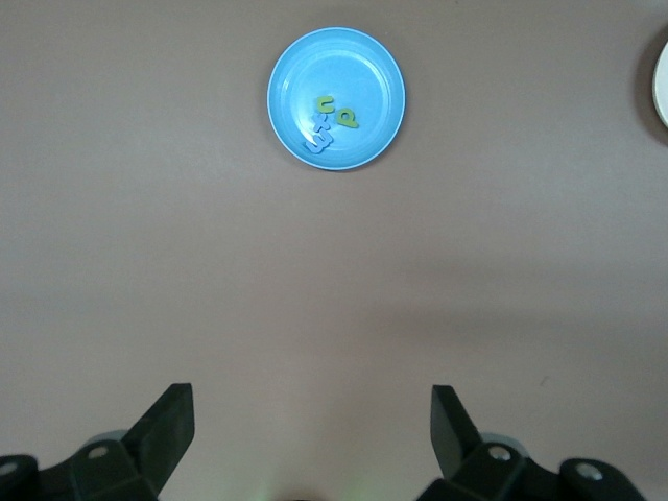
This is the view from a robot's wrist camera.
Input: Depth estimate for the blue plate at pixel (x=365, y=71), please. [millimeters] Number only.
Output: 592
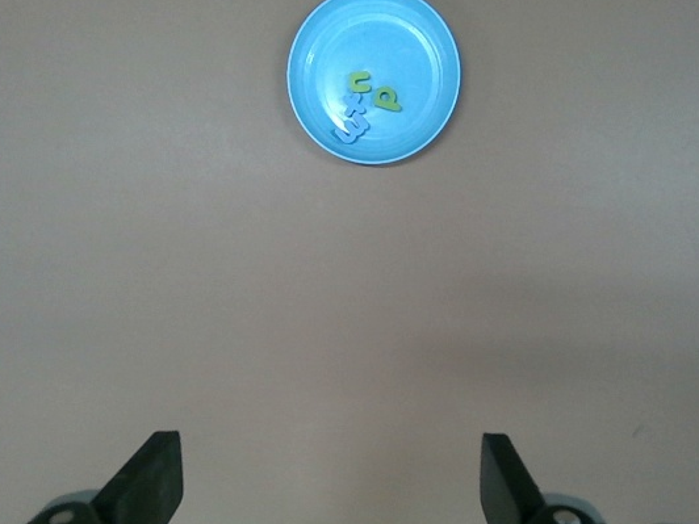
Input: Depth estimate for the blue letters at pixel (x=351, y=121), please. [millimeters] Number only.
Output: 609
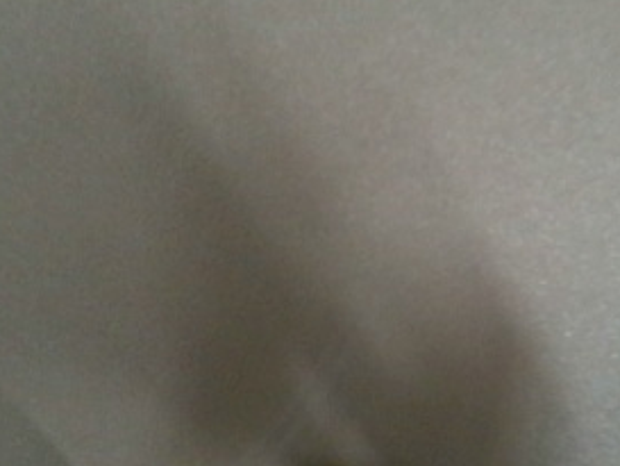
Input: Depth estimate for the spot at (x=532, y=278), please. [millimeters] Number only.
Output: 138
